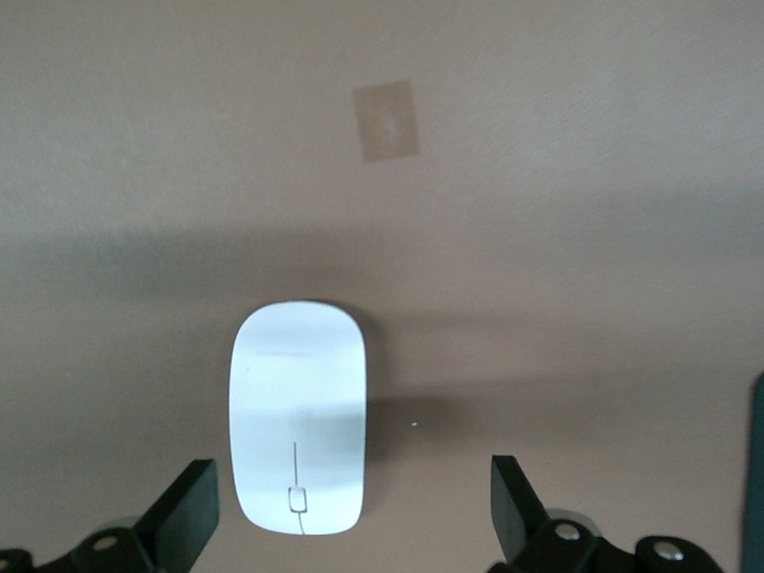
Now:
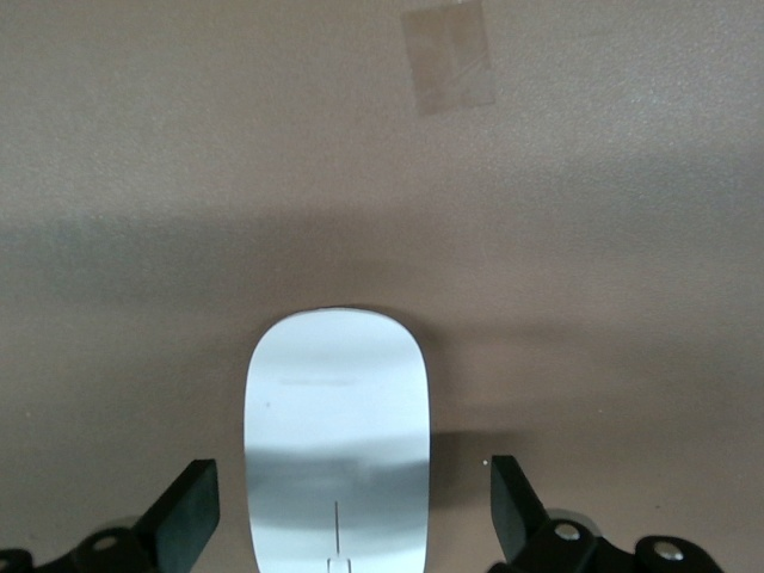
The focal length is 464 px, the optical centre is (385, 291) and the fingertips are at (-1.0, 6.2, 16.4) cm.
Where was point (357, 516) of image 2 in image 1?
[310, 455]
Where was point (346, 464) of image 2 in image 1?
[303, 415]
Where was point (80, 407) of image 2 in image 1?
[107, 371]
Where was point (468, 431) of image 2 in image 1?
[400, 399]
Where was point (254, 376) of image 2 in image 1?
[238, 349]
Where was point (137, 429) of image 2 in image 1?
[150, 389]
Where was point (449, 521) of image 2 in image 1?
[384, 471]
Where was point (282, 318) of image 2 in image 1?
[261, 307]
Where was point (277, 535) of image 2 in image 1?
[251, 467]
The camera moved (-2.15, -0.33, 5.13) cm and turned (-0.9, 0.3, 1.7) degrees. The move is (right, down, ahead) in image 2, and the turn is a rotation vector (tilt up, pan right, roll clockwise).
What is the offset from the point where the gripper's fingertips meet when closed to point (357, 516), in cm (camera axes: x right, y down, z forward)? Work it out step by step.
In image 1: (310, 455)
Lens distortion: small
Without the rotation = (310, 455) rotated by (0.9, -0.3, -1.7) degrees = (313, 449)
Parallax in y = 449 - 516 = -67 px
Pixels from centre = 449 - 291 = 158 px
Depth = (focal length × move down - pixels from centre × move ahead) / parallax = (464 × (-0.33) - 158 × 5.13) / (-67) = (-153.12 - 810.54) / (-67) = -963.66 / (-67) = 14.4 cm
Right of the camera = (x - centre x) × depth / focal length = (357 - 385) × 14.4 / 464 = -0.9 cm
Down from the camera = (y - centre y) × depth / focal length = (516 - 291) × 14.4 / 464 = 7.0 cm
Offset = (right, down, depth) - fingertips = (-0.9, 7.0, 14.4) - (-1.0, 6.2, 16.4) = (0.1, 0.8, -2.0) cm
Would the fingertips close on that exact spot? yes
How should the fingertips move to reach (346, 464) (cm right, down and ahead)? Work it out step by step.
In image 1: (303, 415)
Lens distortion: small
Without the rotation = (303, 415) rotated by (0.9, -0.3, -1.7) degrees = (304, 410)
Parallax in y = 410 - 464 = -54 px
Pixels from centre = 410 - 291 = 119 px
Depth = (focal length × move down - pixels from centre × move ahead) / parallax = (464 × (-0.33) - 119 × 5.13) / (-54) = (-153.12 - 610.47) / (-54) = -763.59 / (-54) = 14.1 cm
Right of the camera = (x - centre x) × depth / focal length = (346 - 385) × 14.1 / 464 = -1.2 cm
Down from the camera = (y - centre y) × depth / focal length = (464 - 291) × 14.1 / 464 = 5.3 cm
Offset = (right, down, depth) - fingertips = (-1.2, 5.3, 14.1) - (-1.0, 6.2, 16.4) = (-0.2, -0.9, -2.3) cm
Would the fingertips close on that exact spot? maybe
